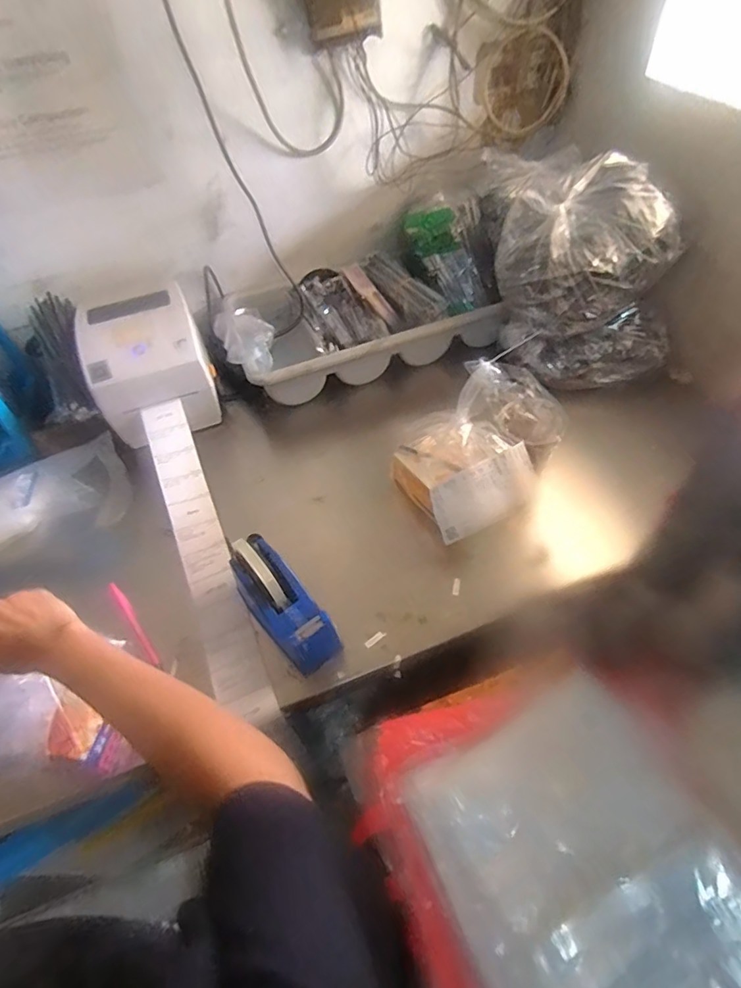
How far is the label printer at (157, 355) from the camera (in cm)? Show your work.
Endpoints: (91, 303), (140, 448)
Actual size ≈ 25.2 cm
Size in the image = √((140 − 91)² + (448 − 303)²) = 153 px
Focal length ≈ 520 px
Depth = focal length × actual size ÷ size in the image = 520 × 25.2 ÷ 153 = 85.6 cm
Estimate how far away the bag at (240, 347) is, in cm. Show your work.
Endpoints: (250, 309), (250, 379)
Actual size ≈ 11.4 cm
Size in the image = 379 − 309 = 70 px
Depth = focal length × actual size ÷ size in the image = 520 × 11.4 ÷ 70 = 84.7 cm
